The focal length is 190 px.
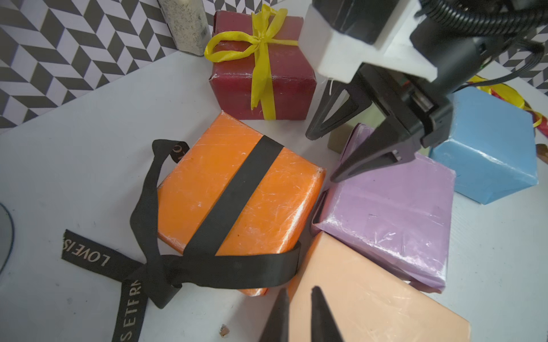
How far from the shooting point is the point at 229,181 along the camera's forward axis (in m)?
0.192

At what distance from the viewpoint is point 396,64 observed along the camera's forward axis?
113 mm

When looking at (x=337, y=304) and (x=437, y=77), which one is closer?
(x=437, y=77)

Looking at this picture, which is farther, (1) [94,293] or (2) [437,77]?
(1) [94,293]

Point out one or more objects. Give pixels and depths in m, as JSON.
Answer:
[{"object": "orange box", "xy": [200, 177], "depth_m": 0.189}]

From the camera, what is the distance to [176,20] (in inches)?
12.61

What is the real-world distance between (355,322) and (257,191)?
0.472 feet

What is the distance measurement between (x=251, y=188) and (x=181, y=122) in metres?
0.194

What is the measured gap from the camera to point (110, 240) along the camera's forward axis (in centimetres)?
22.8

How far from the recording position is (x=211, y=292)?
220mm

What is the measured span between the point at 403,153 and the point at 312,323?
0.134m

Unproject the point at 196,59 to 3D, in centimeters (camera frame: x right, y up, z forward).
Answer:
(-16.7, 21.1, 36.1)

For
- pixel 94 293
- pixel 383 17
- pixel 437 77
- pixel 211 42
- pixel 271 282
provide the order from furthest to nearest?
pixel 211 42 → pixel 94 293 → pixel 271 282 → pixel 437 77 → pixel 383 17

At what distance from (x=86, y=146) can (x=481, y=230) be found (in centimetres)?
60.0

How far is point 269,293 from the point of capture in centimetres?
22.6

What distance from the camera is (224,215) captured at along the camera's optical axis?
0.181 meters

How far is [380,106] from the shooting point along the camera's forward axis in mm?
167

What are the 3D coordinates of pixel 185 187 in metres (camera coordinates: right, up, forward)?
(-0.095, -0.009, 0.182)
